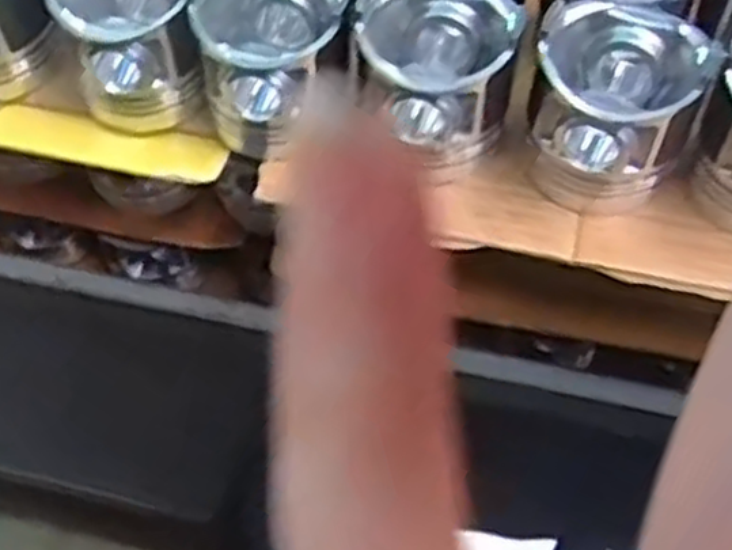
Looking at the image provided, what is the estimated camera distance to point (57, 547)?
1.225m

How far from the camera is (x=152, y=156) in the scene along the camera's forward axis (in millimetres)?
561

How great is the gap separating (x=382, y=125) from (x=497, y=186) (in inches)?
2.85

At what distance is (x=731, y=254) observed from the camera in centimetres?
50.9

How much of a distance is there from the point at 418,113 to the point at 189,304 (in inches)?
8.45

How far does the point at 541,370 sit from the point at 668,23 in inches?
8.57

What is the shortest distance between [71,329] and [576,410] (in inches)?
14.10

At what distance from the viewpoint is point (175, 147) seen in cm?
56.7

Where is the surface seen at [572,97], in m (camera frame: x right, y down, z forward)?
(0.098, -0.085, 0.470)

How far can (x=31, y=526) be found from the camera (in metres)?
1.233

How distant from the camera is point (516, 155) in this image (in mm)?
542

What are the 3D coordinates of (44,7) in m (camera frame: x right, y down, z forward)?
(-0.171, -0.142, 0.507)

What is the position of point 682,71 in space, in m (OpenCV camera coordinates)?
(0.162, -0.104, 0.509)

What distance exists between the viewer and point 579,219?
52.1cm

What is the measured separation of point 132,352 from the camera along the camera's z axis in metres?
0.720

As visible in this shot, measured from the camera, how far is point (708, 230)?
0.517 m
